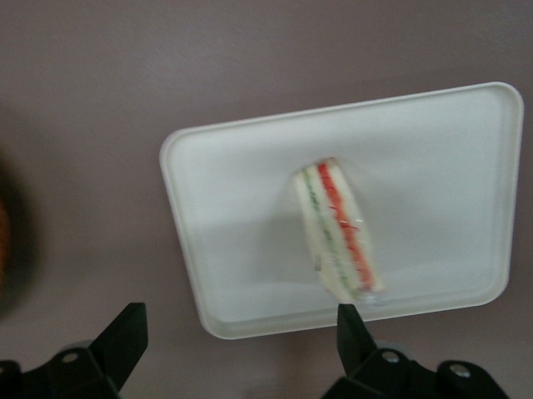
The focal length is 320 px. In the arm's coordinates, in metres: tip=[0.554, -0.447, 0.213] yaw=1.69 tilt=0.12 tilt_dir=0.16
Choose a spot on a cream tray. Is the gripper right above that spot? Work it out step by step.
Cream tray: at (242, 190)
Spot straight below the gripper: (255, 198)
Gap right in the image ≈ -0.015 m
Gap up in the image ≈ 0.009 m
Image right, in the arm's axes = (cos(yaw), sin(yaw)) = (cos(1.69), sin(1.69)) = (-0.119, 0.993)
Image up, in the arm's axes = (-sin(yaw), cos(yaw)) = (-0.993, -0.119)
Move = gap right × image right + gap up × image up = -0.015 × (-0.119, 0.993) + 0.009 × (-0.993, -0.119) = (-0.007, -0.016) m
Goal = tip + move = (0.554, -0.447) + (-0.007, -0.016) = (0.547, -0.463) m
Distance to move = √((-0.007)² + (-0.016)²) = 0.017 m
Lined up (within 0.02 m)? 0.017 < 0.02, so yes
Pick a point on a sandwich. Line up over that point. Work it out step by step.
Sandwich: at (337, 233)
Spot straight below the gripper: (255, 198)
Gap right in the image ≈ 0.079 m
Gap up in the image ≈ -0.020 m
Image right, in the arm's axes = (cos(yaw), sin(yaw)) = (cos(1.69), sin(1.69)) = (-0.119, 0.993)
Image up, in the arm's axes = (-sin(yaw), cos(yaw)) = (-0.993, -0.119)
Move = gap right × image right + gap up × image up = 0.079 × (-0.119, 0.993) + (-0.020) × (-0.993, -0.119) = (0.010, 0.081) m
Goal = tip + move = (0.554, -0.447) + (0.010, 0.081) = (0.564, -0.366) m
Distance to move = √(0.010² + 0.081²) = 0.082 m
Lined up before moving (within 0.02 m)? 0.082 ≥ 0.02, so no
